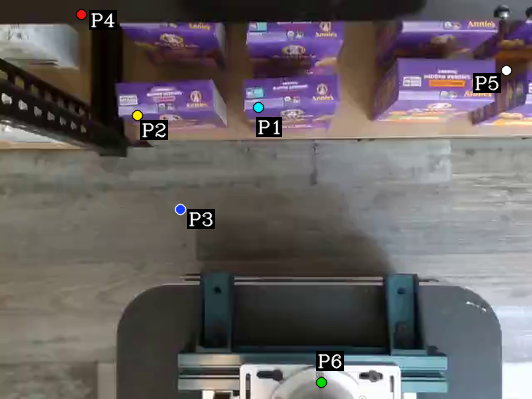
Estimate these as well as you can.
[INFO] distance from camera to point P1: 70.6 cm
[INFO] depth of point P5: 80.0 cm
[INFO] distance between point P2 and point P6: 43.8 cm
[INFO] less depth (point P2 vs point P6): point P6
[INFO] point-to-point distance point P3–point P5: 62.2 cm
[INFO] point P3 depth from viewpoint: 98.5 cm
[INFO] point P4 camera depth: 31.8 cm
